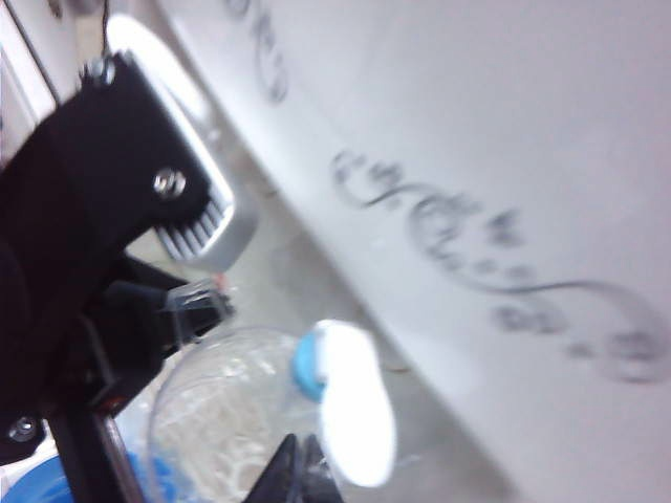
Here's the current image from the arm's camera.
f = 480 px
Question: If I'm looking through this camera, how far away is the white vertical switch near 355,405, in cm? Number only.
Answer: 13

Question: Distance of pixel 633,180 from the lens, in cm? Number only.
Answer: 8

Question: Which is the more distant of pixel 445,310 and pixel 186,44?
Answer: pixel 186,44

